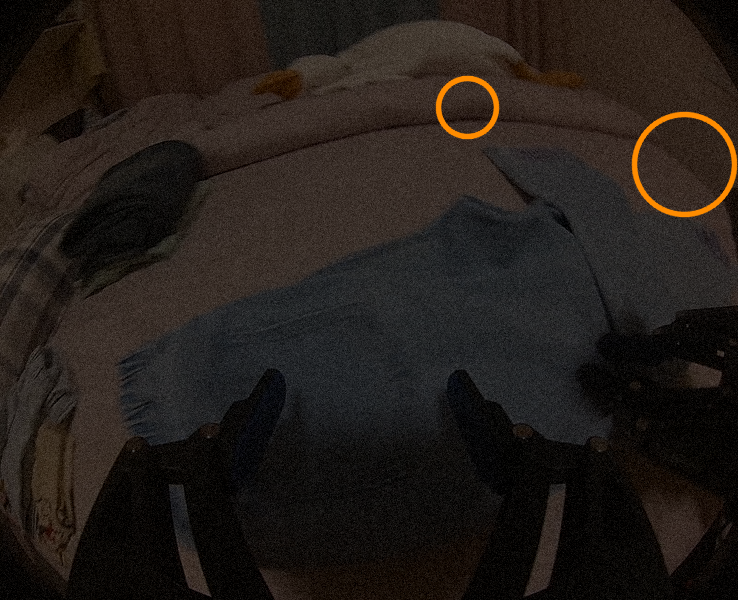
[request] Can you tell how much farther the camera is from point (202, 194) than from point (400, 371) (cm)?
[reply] 21.5 cm
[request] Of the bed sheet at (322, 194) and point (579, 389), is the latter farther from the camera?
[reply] No
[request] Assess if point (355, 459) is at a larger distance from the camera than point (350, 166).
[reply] No
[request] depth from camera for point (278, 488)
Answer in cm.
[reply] 10.9 cm
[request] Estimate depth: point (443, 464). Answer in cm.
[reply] 10.9 cm
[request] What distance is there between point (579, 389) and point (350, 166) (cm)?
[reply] 34.4 cm
